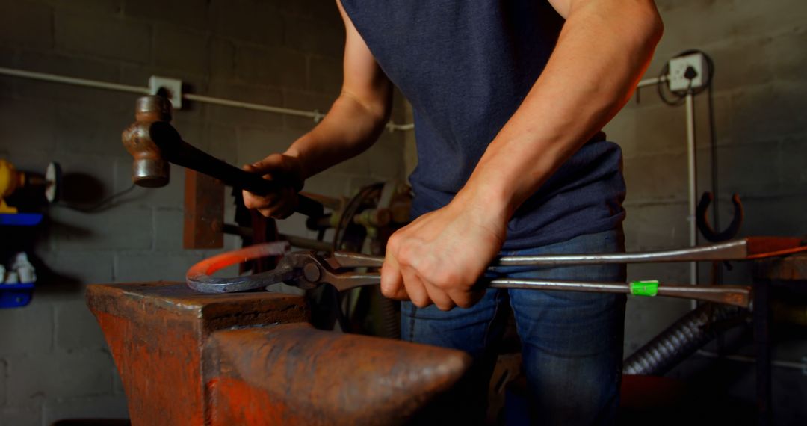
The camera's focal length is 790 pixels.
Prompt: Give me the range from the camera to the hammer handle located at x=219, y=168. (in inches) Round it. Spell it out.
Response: Forty-two inches.

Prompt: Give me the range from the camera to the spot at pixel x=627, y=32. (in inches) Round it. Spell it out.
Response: Thirty-three inches.

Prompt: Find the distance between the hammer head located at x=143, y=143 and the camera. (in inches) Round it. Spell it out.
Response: Forty inches.

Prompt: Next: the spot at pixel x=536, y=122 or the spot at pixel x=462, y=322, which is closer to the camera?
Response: The spot at pixel x=536, y=122.

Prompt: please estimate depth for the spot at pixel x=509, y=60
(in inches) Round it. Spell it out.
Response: Forty-one inches.

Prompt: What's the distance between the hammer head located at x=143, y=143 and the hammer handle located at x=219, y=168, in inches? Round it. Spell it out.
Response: Four inches.

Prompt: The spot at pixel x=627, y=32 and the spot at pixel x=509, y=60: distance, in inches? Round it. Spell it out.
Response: Nine inches.

